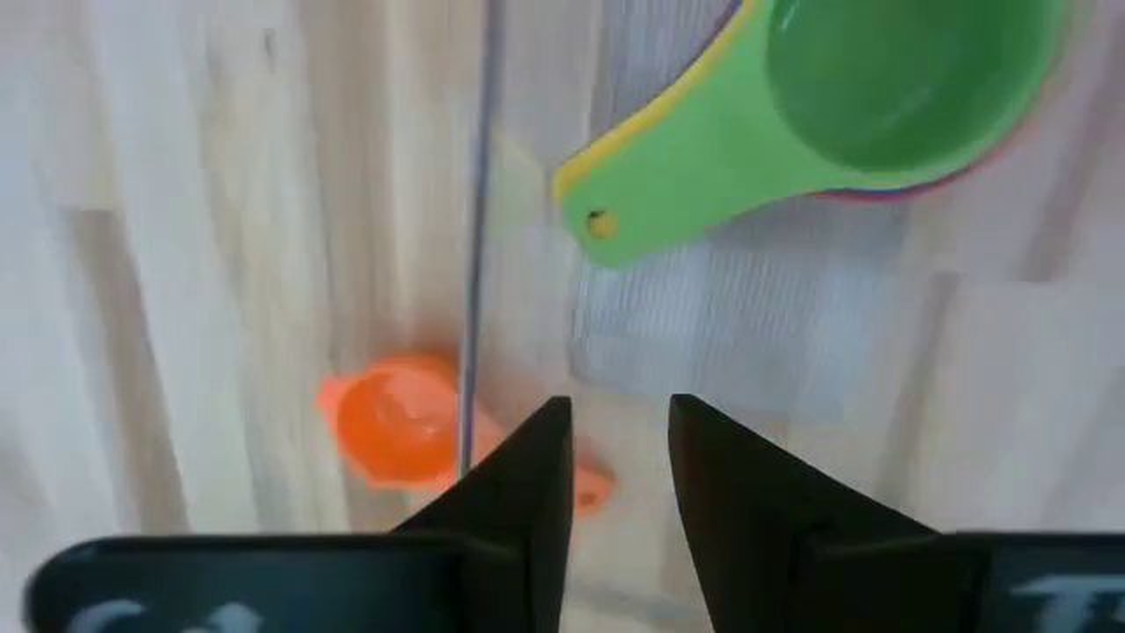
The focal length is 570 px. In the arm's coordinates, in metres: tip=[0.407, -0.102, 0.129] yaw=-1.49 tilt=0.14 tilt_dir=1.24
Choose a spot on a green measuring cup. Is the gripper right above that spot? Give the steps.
Green measuring cup: at (856, 94)
Going straight down, the gripper lands at: (635, 279)
Gap right in the image ~ 0.054 m
Gap up in the image ~ 0.063 m
Image right, in the arm's axes = (cos(yaw), sin(yaw)) = (cos(-1.49), sin(-1.49)) = (0.081, -0.997)
Image up, in the arm's axes = (-sin(yaw), cos(yaw)) = (0.997, 0.081)
Move = gap right * image right + gap up * image up = 0.054 * (0.081, -0.997) + 0.063 * (0.997, 0.081) = (0.067, -0.049) m
New position = tip + move = (0.407, -0.102) + (0.067, -0.049) = (0.474, -0.151) m
Distance to move = sqrt(0.067**2 + (-0.049)**2) = 0.083 m
Lined up (within 0.02 m)? 0.083 >= 0.02, so no
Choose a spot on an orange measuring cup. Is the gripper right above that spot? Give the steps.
Orange measuring cup: at (389, 407)
Going straight down, the gripper lands at: (635, 279)
Gap right in the image ~ -0.101 m
Gap up in the image ~ -0.052 m
Image right, in the arm's axes = (cos(yaw), sin(yaw)) = (cos(-1.49), sin(-1.49)) = (0.081, -0.997)
Image up, in the arm's axes = (-sin(yaw), cos(yaw)) = (0.997, 0.081)
Move = gap right * image right + gap up * image up = -0.101 * (0.081, -0.997) + (-0.052) * (0.997, 0.081) = (-0.060, 0.096) m
New position = tip + move = (0.407, -0.102) + (-0.060, 0.096) = (0.347, -0.006) m
Distance to move = sqrt((-0.060)**2 + 0.096**2) = 0.113 m
Lined up (within 0.02 m)? 0.113 >= 0.02, so no
